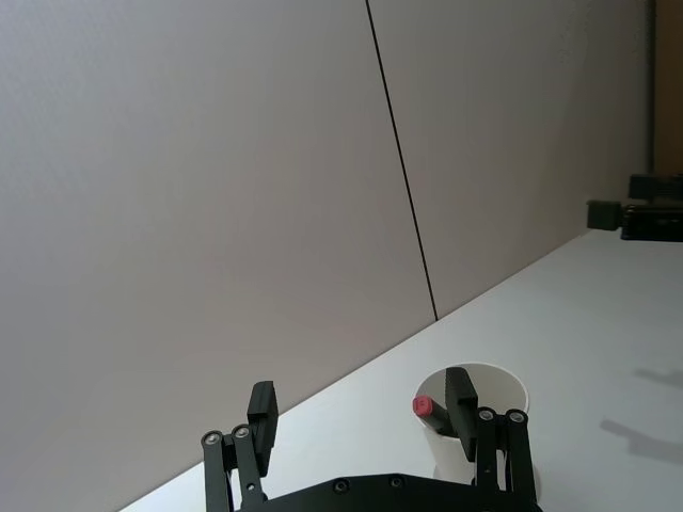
[request] What is the direct line distance between the spot at (568, 108) and the spot at (24, 243) (inches)? Digits only.
[reply] 29.4
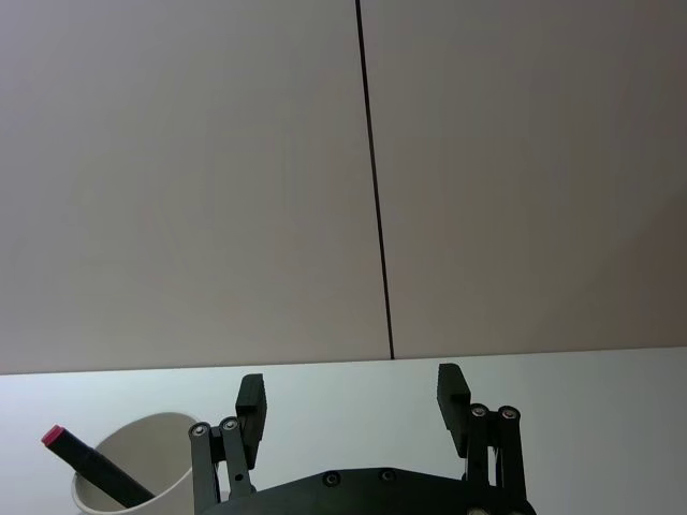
[request] What is the direct line distance between the spot at (50, 126) and the spot at (369, 426) (inches)? Digits only.
[reply] 19.0
